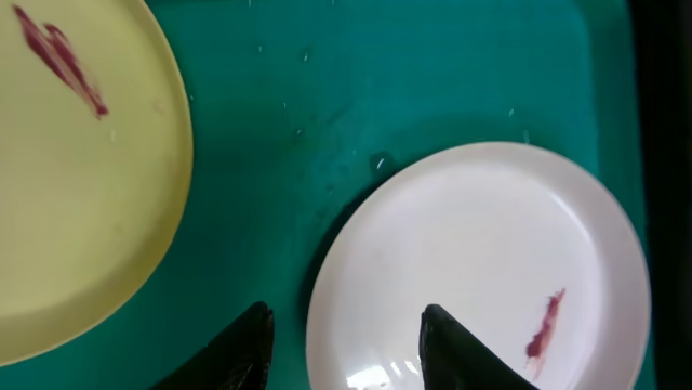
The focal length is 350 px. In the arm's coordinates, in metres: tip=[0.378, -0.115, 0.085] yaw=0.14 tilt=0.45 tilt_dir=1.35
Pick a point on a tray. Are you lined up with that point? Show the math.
Tray: at (433, 76)
Going straight down, the gripper lands at: (317, 255)
Offset right in the picture ≈ 0.062 m
Offset up in the picture ≈ 0.095 m
Picture right, in the arm's axes = (cos(yaw), sin(yaw)) = (cos(0.14), sin(0.14)) = (0.990, 0.140)
Picture up, in the arm's axes = (-sin(yaw), cos(yaw)) = (-0.140, 0.990)
Move = offset right × picture right + offset up × picture up = 0.062 × (0.990, 0.140) + 0.095 × (-0.140, 0.990) = (0.048, 0.103) m
New position = tip + move = (0.378, -0.115) + (0.048, 0.103) = (0.426, -0.012) m
Distance to move = √(0.048² + 0.103²) = 0.114 m
Lined up (within 0.02 m)? 0.114 ≥ 0.02, so no
